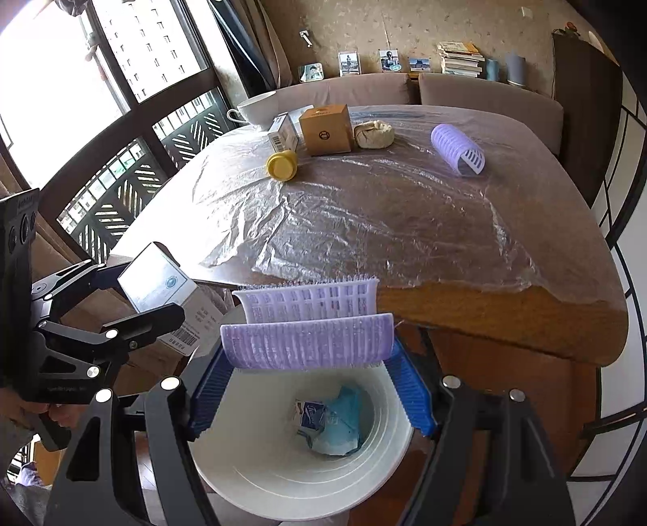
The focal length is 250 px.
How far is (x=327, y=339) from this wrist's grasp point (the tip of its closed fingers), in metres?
0.033

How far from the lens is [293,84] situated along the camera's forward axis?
1381 millimetres

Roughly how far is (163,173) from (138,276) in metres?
1.292

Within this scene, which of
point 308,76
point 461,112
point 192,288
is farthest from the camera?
point 308,76

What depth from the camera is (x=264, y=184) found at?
29.7 cm

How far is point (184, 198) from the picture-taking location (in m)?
0.351

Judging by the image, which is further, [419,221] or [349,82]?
[349,82]

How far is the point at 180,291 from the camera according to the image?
0.145 metres

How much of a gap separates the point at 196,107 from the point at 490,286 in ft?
5.868

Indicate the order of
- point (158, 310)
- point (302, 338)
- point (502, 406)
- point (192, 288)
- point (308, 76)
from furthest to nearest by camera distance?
point (308, 76) → point (192, 288) → point (158, 310) → point (302, 338) → point (502, 406)

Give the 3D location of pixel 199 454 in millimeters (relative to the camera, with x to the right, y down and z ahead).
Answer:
(-130, 210, 210)

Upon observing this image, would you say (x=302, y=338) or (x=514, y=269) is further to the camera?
(x=514, y=269)

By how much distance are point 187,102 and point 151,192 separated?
58.1cm

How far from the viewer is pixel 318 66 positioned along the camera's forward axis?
123.0 centimetres

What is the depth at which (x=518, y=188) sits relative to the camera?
18.5 cm

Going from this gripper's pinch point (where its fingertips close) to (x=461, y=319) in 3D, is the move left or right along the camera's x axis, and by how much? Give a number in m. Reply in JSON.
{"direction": "right", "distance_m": 0.094}

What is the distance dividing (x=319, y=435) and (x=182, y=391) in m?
0.411

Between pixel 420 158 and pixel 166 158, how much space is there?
1333 millimetres

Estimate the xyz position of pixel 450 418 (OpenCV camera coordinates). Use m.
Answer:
(0.040, 0.042, 0.054)

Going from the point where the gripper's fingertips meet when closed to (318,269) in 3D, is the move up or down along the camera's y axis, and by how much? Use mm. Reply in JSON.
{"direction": "up", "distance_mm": 39}

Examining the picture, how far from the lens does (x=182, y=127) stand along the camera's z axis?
3.957ft

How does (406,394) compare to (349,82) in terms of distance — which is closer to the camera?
(406,394)

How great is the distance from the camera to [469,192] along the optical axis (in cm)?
19.8

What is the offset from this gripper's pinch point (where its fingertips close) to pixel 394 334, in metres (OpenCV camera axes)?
(0.033, -0.011, -0.031)

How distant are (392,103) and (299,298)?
4.802ft

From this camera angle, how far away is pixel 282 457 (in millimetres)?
317

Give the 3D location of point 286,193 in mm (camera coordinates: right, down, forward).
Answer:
(-28, -90, 269)
